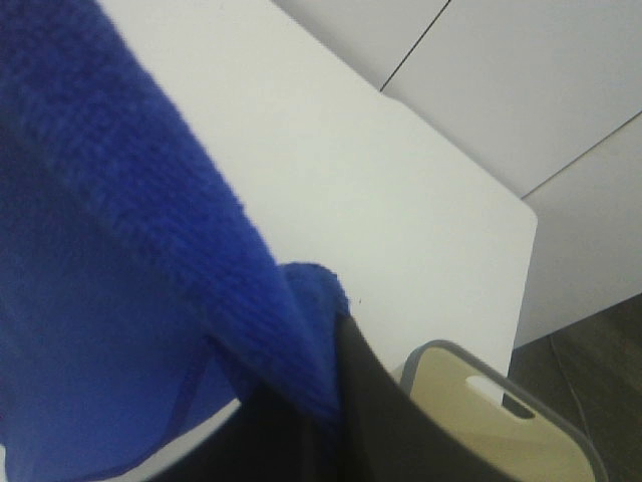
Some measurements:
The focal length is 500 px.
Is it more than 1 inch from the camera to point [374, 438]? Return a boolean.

True

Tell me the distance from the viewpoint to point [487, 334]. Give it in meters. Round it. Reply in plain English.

In this image, the depth of point [487, 334] is roughly 0.87 meters.

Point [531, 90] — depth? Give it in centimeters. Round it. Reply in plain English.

Looking through the camera, point [531, 90] is about 96 centimeters away.

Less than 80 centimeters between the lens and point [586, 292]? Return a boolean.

False

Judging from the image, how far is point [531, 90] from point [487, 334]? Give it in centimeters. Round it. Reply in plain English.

From point [531, 90] to point [487, 334] it is 47 centimeters.

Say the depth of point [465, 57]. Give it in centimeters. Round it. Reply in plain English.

From the viewpoint of this photo, point [465, 57] is 96 centimeters away.

